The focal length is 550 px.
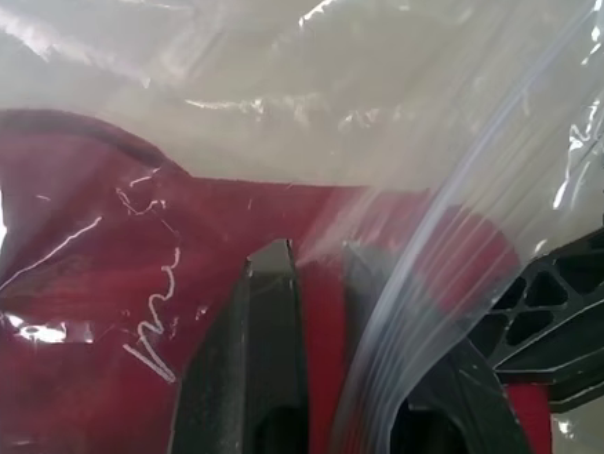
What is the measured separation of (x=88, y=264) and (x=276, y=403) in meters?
0.07

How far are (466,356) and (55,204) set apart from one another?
9.2 centimetres

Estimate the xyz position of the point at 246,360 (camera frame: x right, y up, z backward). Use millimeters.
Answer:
(-7, -17, -67)

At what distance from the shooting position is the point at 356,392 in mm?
68

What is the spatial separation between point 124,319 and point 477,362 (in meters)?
0.07

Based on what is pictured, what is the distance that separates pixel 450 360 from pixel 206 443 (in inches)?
1.23

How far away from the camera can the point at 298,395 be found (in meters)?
0.06

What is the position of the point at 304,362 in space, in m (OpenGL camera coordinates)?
(0.000, -0.016, -0.064)

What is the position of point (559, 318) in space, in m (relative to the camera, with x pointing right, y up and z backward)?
(0.048, -0.017, -0.103)

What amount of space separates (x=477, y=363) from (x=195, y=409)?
3.5 cm

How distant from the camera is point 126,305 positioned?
106 mm

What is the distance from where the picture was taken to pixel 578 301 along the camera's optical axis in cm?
10.3

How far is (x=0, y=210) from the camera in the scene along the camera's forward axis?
11.6cm

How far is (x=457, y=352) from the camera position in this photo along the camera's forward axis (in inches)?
2.72

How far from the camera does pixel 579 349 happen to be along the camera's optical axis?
101 mm

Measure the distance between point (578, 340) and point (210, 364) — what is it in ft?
0.23

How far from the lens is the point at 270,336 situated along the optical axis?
7.0 centimetres

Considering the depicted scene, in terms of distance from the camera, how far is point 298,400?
0.06m
